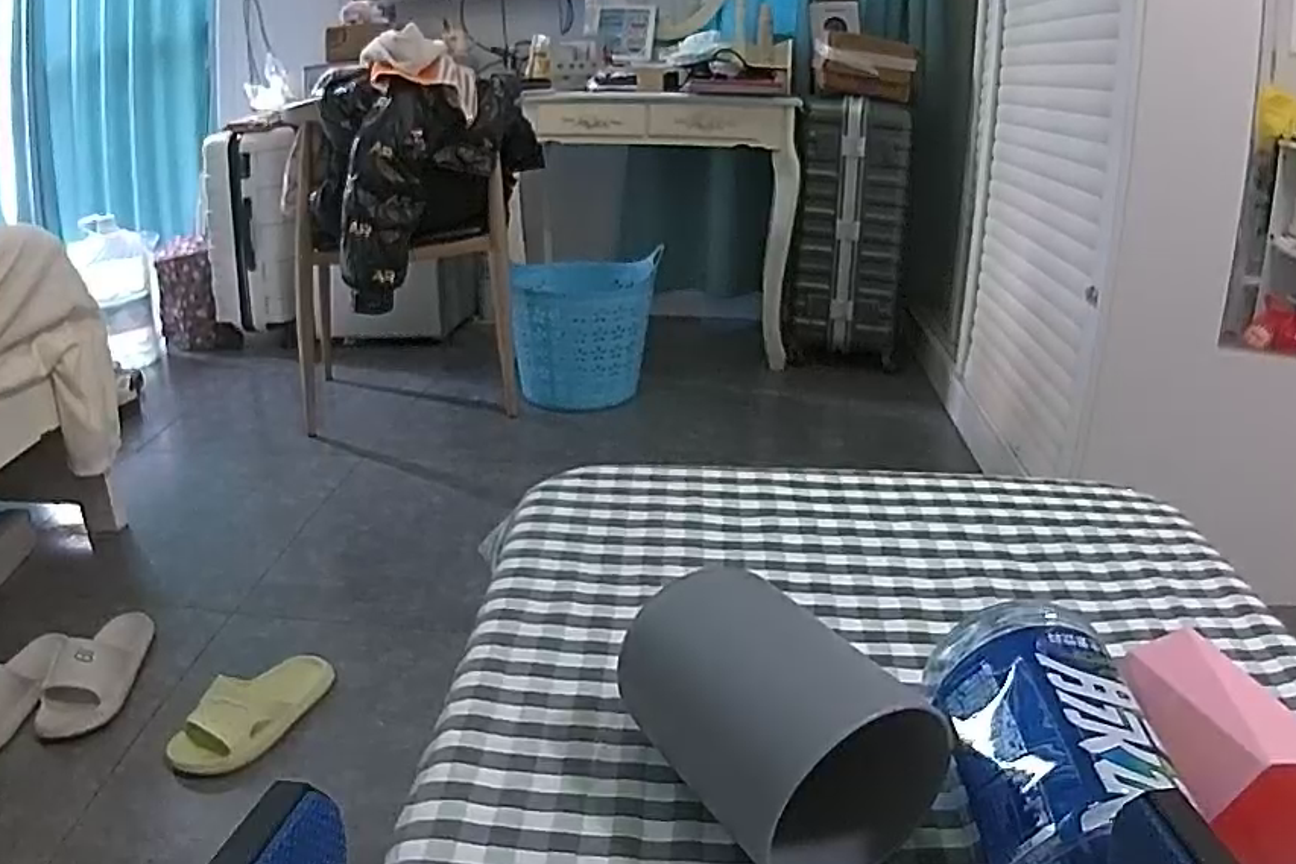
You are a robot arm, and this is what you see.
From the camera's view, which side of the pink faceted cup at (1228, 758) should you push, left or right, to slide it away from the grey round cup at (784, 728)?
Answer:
left
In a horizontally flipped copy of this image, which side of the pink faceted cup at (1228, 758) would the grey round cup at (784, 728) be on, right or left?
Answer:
right
